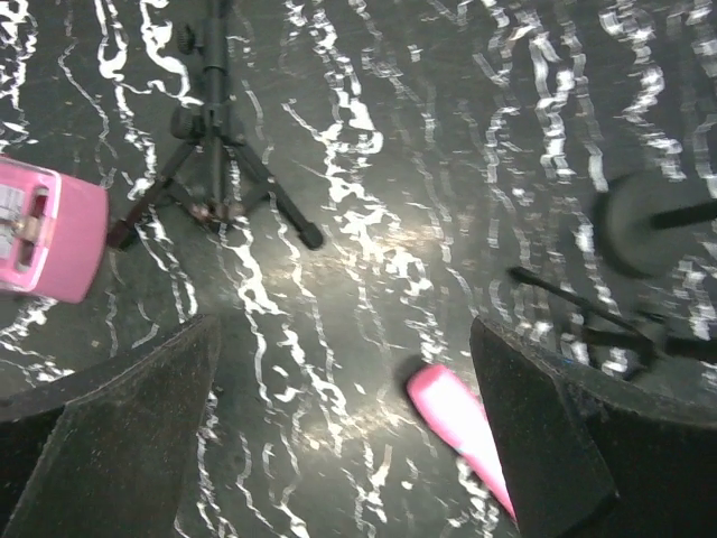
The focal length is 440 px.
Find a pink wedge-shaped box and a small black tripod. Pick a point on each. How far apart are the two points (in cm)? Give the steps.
Pink wedge-shaped box: pixel (50, 230), depth ~ 27.9 cm
Small black tripod: pixel (214, 168), depth ~ 31.5 cm
Offset in the image plane ~ 10.6 cm
Depth offset = 31.5 - 27.9 = 3.6 cm
Distance = sqrt(offset in the image plane**2 + depth offset**2) = sqrt(10.6**2 + 3.6**2) = 11.2 cm
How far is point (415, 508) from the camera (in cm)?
38.2
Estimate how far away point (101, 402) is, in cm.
7.8
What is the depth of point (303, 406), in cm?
36.8
